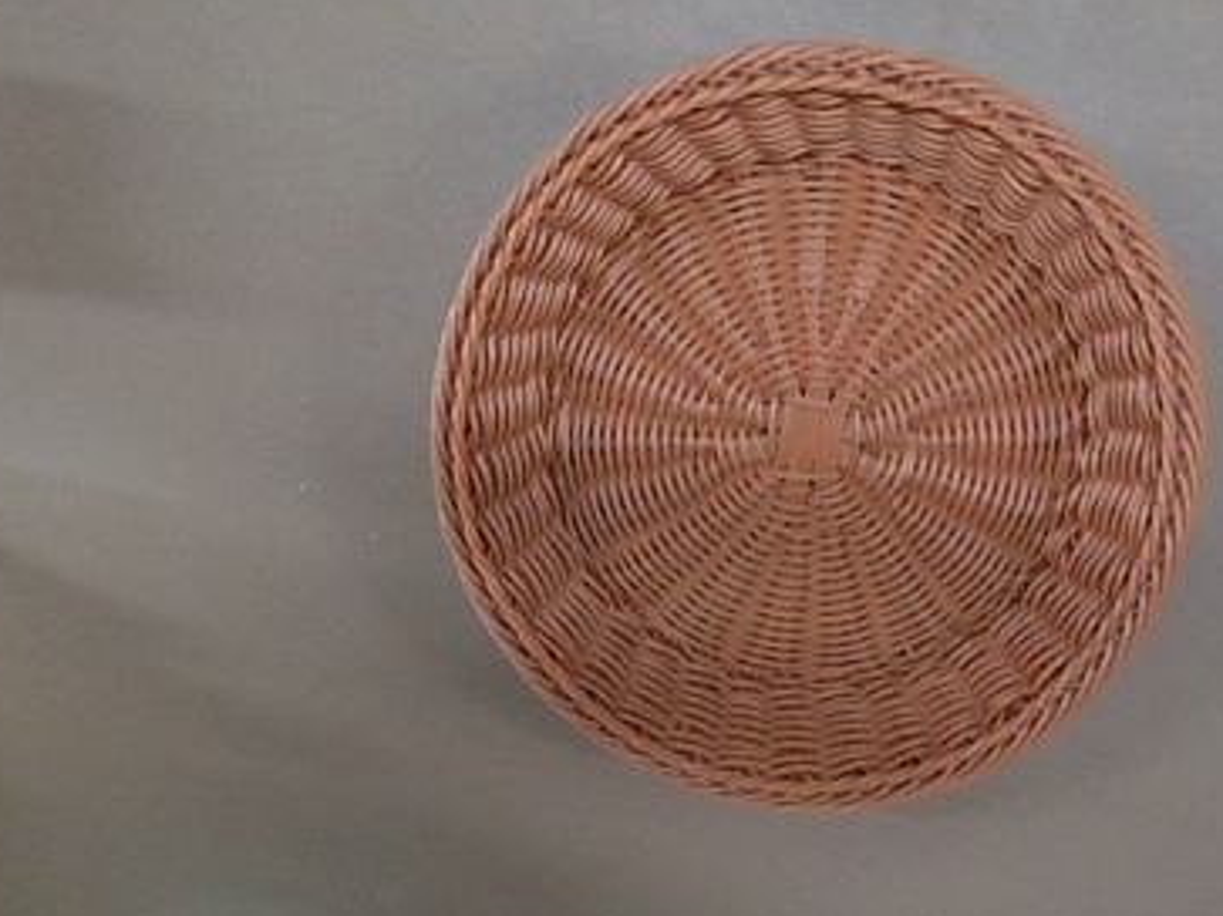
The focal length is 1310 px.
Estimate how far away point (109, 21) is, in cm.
52.2
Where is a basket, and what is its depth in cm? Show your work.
Pixel: (820, 358)
Edges: (436, 426), (1201, 426)
Size in the image = 1201 - 436 = 765 px
Real size: about 28.9 cm
Distance from the camera = focal length * real size / size in the image = 1310 * 28.9 / 765 = 49.5 cm
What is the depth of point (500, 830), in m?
0.604
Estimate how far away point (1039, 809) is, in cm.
59.0
